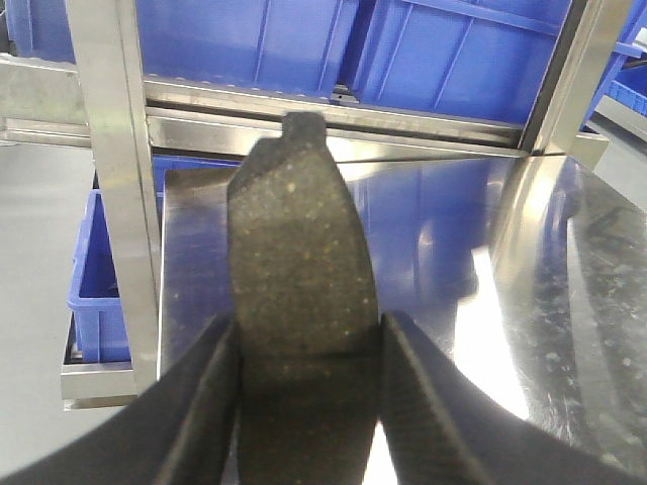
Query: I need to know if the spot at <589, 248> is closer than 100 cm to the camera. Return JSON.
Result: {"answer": true}
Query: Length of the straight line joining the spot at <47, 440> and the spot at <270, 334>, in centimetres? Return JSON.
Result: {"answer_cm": 131.2}
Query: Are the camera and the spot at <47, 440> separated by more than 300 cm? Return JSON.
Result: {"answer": false}
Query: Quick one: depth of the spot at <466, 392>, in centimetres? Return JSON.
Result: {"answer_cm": 8.3}
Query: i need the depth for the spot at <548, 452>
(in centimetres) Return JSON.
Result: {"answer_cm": 6.6}
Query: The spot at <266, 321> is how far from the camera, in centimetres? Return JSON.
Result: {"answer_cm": 10.8}
